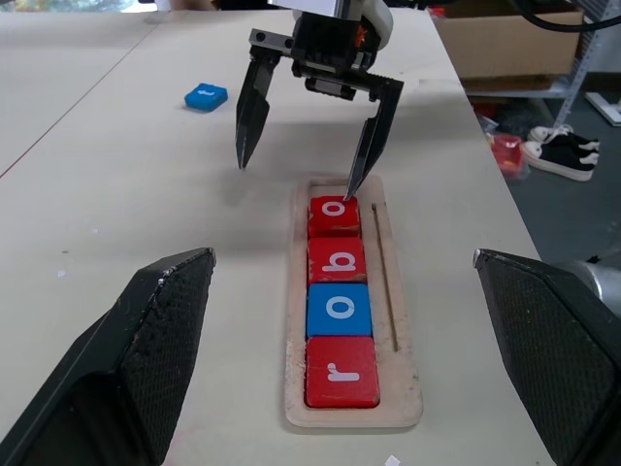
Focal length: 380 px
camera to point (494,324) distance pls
I'd say 9.5 cm.

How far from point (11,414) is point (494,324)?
I'd say 19.5 cm.

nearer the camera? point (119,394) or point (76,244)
It looks like point (119,394) is nearer.

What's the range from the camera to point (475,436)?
15.6 cm or so.

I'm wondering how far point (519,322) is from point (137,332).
Estimated: 7.6 cm.

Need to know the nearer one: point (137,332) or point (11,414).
The closer one is point (137,332).

